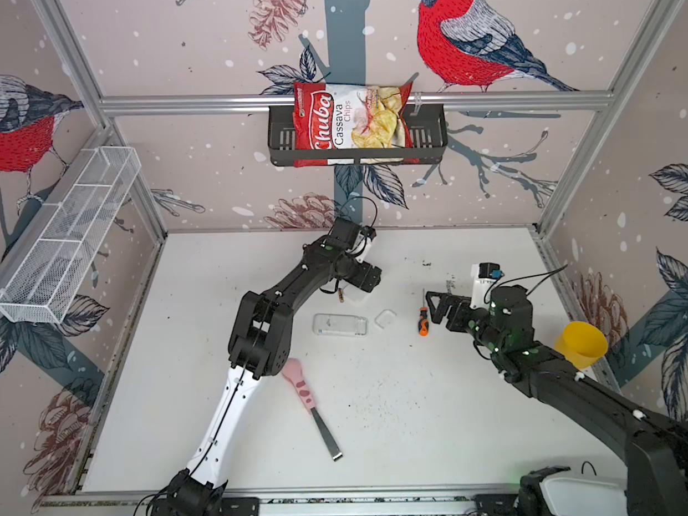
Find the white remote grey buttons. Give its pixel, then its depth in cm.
(324, 324), 100.6 cm
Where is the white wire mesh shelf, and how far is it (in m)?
(67, 231), 0.803 m
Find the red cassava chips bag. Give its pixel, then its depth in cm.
(333, 123), 88.7 cm
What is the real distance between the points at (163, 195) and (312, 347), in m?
0.632
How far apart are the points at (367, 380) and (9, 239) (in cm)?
75.6
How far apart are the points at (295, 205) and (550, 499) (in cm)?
92.3
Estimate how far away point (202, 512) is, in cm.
64.8
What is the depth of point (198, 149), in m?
1.074
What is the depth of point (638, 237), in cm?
88.4
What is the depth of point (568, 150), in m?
1.072
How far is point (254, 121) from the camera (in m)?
1.019
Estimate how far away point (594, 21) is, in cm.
85.5
